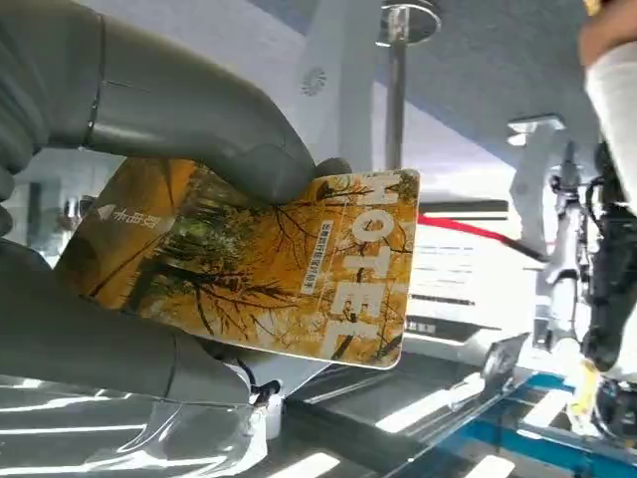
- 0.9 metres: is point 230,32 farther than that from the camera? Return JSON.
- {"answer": true}
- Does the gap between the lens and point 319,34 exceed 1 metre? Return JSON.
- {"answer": true}
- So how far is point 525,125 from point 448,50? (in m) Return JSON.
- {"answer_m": 1.33}
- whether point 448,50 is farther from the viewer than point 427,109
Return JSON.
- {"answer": false}
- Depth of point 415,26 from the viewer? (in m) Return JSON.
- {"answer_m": 1.96}
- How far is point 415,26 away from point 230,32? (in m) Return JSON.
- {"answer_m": 0.85}
